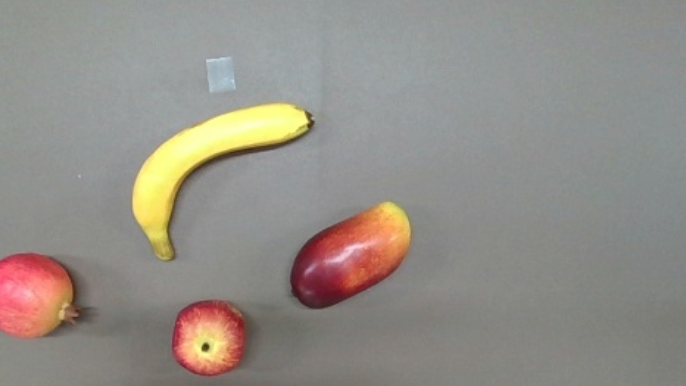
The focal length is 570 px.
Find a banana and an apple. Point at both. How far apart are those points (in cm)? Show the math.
Banana: at (200, 158), depth ≈ 50.8 cm
Apple: at (208, 336), depth ≈ 50.0 cm
Gap across the image ≈ 15.8 cm
Depth gap = 50.8 − 50.0 = 0.8 cm
Distance = √(gap across the image² + depth gap²) = √(15.8² + 0.8²) = 15.8 cm
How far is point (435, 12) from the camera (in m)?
0.510
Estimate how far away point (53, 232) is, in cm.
55.2
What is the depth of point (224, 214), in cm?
54.5
